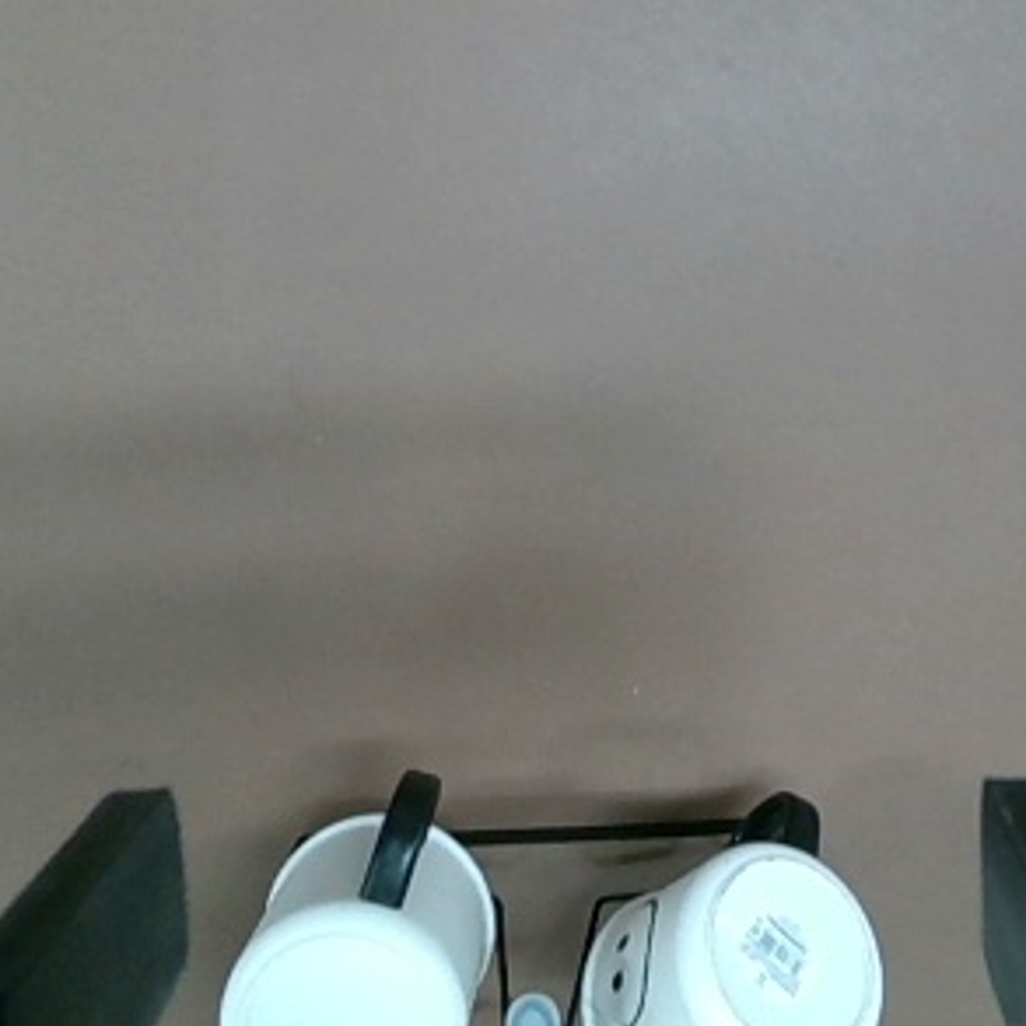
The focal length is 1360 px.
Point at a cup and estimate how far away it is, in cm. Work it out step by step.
Pixel: (351, 992)
Endpoints: (262, 924), (474, 995)
Apparent size = √((474 - 262)² + (995 - 924)²) = 224 px
Actual size ≈ 7.9 cm
Distance from the camera = focal length · actual size / apparent size = 1360 · 7.9 / 224 = 48.0 cm
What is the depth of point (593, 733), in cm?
62.4
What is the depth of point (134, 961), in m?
0.135
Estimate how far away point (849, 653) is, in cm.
62.8
